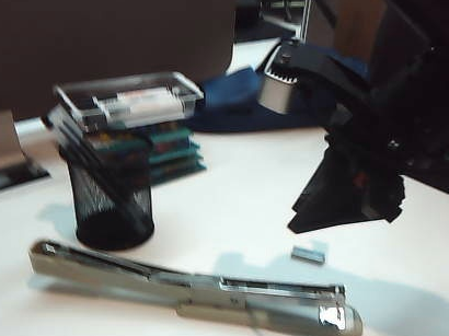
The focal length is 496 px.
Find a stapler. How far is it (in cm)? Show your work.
Location: (190, 287)
Endpoints: (31, 266), (361, 317)
Size in the image = √((361 − 31)² + (317 − 266)²) = 334 px
Actual size ≈ 29.8 cm
Depth = focal length × actual size / size in the image = 496 × 29.8 / 334 = 44.3 cm
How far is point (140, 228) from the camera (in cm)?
52.4
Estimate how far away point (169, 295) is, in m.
0.442
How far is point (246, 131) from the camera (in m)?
0.766
